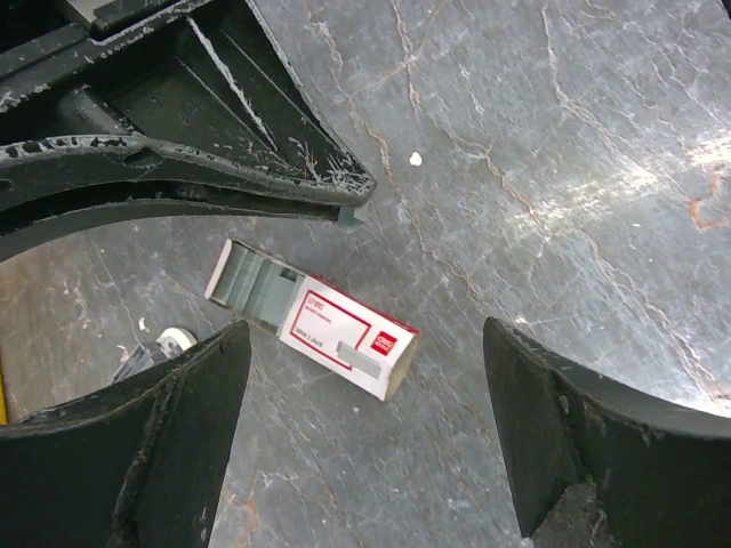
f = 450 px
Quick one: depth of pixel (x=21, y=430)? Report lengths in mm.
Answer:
I'd estimate 62 mm.
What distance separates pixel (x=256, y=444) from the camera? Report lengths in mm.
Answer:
256 mm from the camera.
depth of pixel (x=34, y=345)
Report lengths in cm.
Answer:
Roughly 32.2 cm.
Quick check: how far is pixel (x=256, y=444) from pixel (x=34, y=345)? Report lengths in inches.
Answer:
My estimate is 7.7 in.
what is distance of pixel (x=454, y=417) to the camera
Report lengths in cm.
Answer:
Around 22.1 cm.
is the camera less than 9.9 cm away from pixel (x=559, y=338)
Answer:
no
